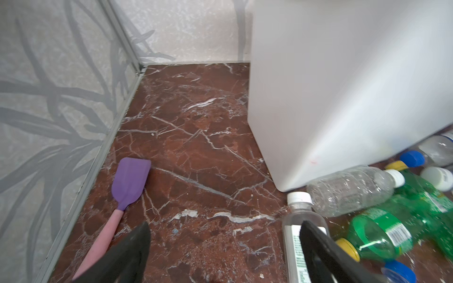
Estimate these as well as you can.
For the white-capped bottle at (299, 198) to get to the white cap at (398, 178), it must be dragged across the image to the right.
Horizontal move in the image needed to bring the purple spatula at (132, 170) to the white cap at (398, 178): right.
